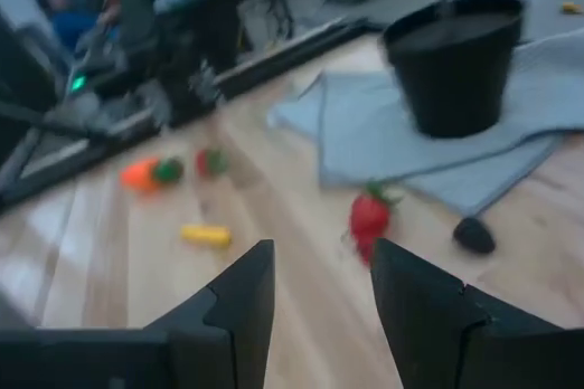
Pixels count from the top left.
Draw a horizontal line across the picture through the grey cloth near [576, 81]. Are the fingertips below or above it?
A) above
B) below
B)
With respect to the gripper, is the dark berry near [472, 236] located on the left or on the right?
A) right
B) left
A)
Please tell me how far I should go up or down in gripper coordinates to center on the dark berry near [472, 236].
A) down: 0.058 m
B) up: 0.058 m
A)
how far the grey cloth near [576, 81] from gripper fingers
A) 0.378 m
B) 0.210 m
A)
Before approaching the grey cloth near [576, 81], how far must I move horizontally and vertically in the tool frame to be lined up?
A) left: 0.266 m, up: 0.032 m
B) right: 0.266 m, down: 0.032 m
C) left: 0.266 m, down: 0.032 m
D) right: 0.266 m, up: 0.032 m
D)
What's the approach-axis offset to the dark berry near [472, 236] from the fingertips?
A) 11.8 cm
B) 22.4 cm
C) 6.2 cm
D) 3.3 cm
A)
